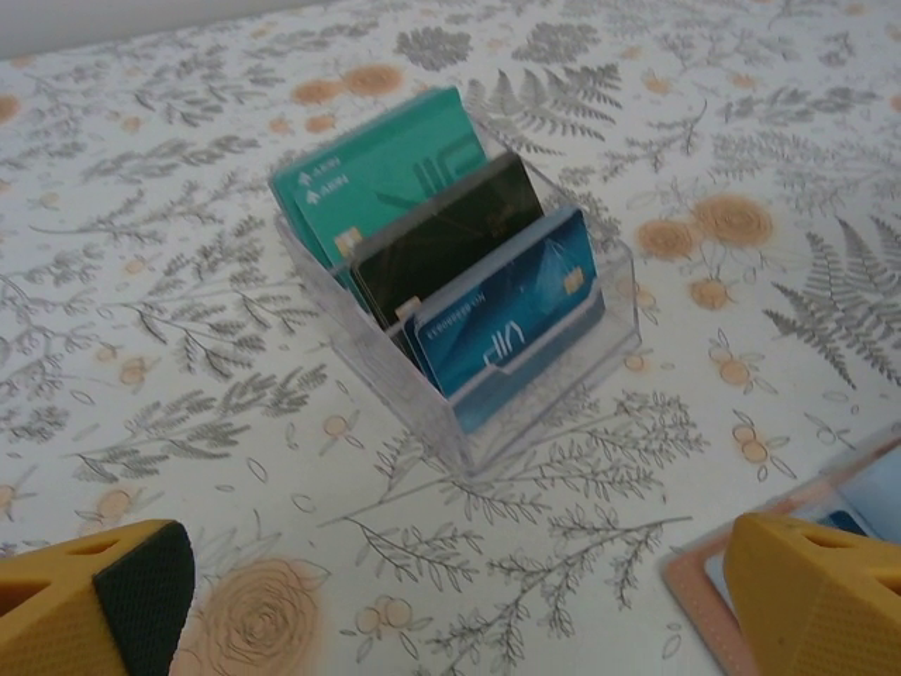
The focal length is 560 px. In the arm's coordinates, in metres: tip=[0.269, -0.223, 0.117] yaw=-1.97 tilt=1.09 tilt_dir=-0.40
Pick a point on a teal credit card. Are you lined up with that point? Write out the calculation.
Teal credit card: at (361, 182)
Where the gripper would land if lowered straight down: (461, 646)
Offset right in the image ≈ -0.036 m
Offset up in the image ≈ 0.153 m
Image right, in the arm's axes = (cos(yaw), sin(yaw)) = (cos(-1.97), sin(-1.97)) = (-0.389, -0.921)
Image up, in the arm's axes = (-sin(yaw), cos(yaw)) = (0.921, -0.389)
Move = offset right · image right + offset up · image up = -0.036 · (-0.389, -0.921) + 0.153 · (0.921, -0.389) = (0.155, -0.026) m
Goal = tip + move = (0.269, -0.223) + (0.155, -0.026) = (0.424, -0.249) m
Length of the move = √(0.155² + (-0.026)²) = 0.157 m
Lined up (within 0.02 m)? 0.157 ≥ 0.02, so no
